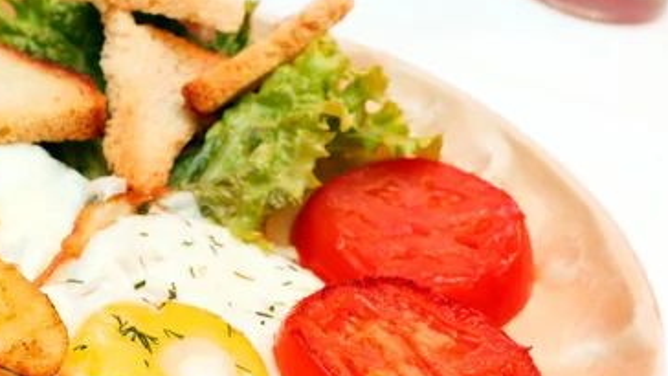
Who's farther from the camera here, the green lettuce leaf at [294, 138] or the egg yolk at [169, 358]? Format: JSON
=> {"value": "green lettuce leaf"}
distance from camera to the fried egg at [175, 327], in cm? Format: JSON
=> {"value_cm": 47.0}
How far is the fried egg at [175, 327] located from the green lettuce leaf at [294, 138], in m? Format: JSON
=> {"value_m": 0.104}
